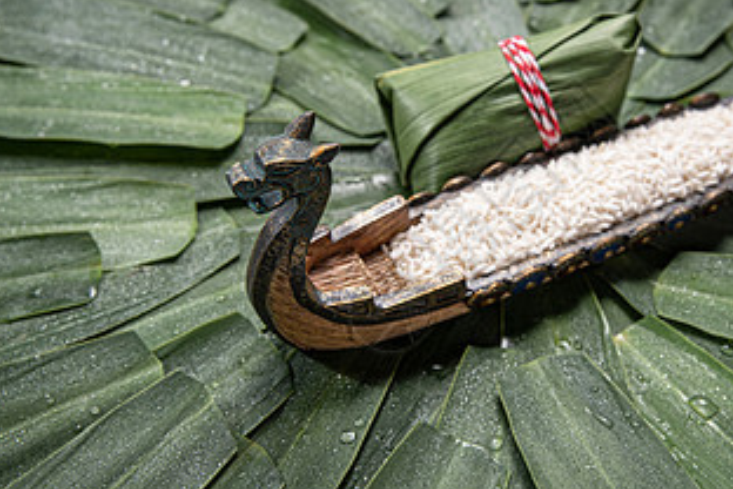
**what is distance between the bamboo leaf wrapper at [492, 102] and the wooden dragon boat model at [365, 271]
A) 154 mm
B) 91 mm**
B

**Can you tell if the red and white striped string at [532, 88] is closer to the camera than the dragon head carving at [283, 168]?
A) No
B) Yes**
A

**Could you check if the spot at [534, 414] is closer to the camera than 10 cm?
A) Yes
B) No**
B

